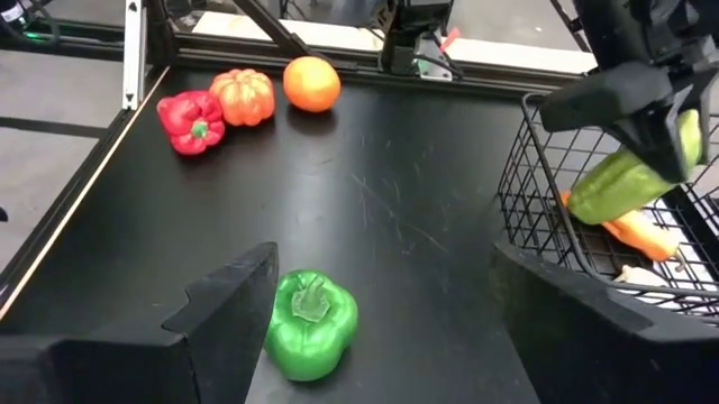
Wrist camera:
Under 0.6 m from my fingertips to the orange carrot located at 638,233?
yes
